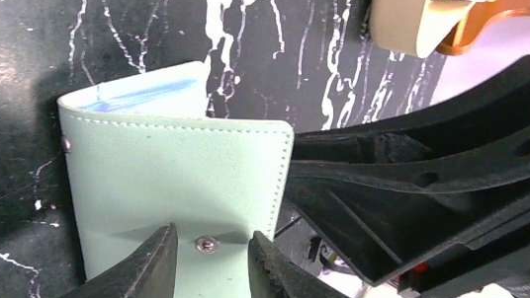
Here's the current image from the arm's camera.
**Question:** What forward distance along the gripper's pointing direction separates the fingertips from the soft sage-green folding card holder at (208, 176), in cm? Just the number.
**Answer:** 1.0

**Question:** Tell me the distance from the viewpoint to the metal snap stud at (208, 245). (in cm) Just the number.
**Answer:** 15.5

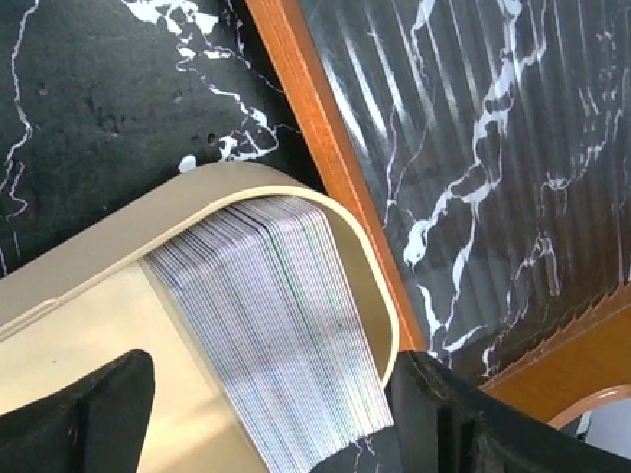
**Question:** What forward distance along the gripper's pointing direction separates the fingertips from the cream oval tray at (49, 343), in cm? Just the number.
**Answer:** 2.6

